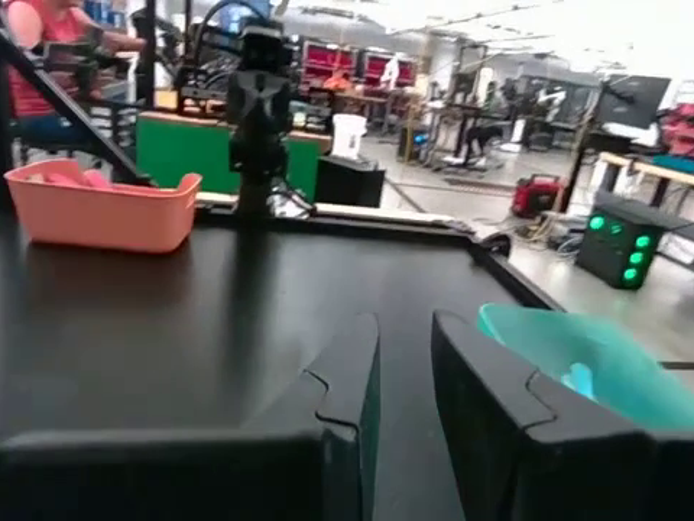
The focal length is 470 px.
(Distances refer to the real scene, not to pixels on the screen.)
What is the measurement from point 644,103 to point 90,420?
4070 mm

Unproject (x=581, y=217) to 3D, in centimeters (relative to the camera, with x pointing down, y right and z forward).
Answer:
(-35.2, 194.1, 382.1)

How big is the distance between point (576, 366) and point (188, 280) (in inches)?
16.09

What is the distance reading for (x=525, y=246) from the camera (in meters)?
3.792

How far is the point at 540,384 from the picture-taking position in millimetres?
71

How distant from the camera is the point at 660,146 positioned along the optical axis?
3.306 m

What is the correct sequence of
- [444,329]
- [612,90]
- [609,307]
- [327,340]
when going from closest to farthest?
[444,329] → [327,340] → [609,307] → [612,90]

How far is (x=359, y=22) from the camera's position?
455.3 cm

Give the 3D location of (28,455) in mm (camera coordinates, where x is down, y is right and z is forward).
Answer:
(18, -29, 43)

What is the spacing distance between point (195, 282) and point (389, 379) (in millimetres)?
245

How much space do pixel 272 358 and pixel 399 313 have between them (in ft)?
0.584

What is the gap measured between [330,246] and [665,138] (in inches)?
137.75

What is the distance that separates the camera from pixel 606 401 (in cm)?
40.6

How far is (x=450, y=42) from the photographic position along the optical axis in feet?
15.224

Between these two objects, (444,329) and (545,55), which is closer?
(444,329)

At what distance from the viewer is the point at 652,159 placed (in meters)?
3.166

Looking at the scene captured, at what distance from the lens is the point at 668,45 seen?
3.560m

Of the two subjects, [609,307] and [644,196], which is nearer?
[609,307]

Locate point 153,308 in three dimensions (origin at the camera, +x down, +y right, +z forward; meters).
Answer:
(0.046, -0.183, 0.446)

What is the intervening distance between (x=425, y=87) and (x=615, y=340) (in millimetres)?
4781

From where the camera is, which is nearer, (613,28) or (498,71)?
(613,28)

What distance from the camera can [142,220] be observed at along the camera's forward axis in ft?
1.870

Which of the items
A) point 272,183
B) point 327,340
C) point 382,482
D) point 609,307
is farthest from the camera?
point 609,307
